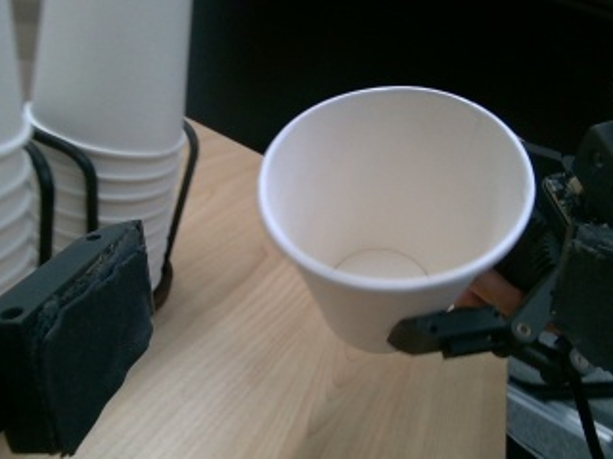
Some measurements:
- true width of the cup at (395, 220): 3in
